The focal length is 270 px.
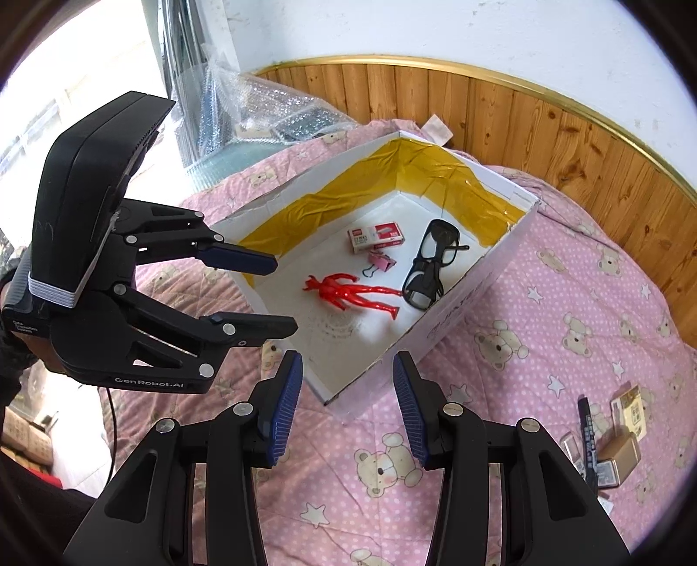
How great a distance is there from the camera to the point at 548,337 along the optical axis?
261 millimetres

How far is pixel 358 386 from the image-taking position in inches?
6.36

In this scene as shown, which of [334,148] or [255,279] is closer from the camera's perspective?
[255,279]

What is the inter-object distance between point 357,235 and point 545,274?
0.935ft

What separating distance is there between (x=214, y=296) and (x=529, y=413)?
0.43 meters

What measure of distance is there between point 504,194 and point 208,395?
1.415ft

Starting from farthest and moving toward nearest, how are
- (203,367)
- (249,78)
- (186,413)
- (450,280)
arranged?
(249,78), (450,280), (186,413), (203,367)

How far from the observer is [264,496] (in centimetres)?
20.0

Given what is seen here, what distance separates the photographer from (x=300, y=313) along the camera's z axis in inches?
12.77

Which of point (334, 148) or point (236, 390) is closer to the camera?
point (236, 390)

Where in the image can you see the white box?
(471, 288)

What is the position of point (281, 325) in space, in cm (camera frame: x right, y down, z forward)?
(-3.8, 2.2, 15.5)

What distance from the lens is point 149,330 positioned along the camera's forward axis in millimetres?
108

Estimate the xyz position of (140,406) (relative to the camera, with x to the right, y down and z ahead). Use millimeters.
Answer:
(-280, 161, 260)

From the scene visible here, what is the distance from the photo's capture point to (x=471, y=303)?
0.878ft

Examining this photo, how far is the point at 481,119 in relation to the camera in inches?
15.08

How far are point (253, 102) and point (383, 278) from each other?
0.75m

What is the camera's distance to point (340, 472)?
21.3 centimetres
